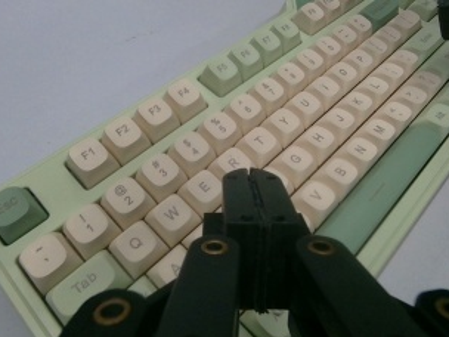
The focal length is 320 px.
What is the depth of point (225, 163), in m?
0.150
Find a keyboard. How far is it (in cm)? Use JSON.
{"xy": [346, 102], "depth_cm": 17.6}
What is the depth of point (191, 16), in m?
0.272
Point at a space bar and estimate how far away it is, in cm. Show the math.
Position in the image: (356, 218)
Opposite edges: (367, 175), (397, 199)
Size in the image = √((397 - 367)² + (199 - 175)²) = 38 px
Real size ≈ 1.7 cm
Depth = focal length · real size / size in the image = 320 · 1.7 / 38 = 14.3 cm
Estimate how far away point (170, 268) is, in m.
0.124
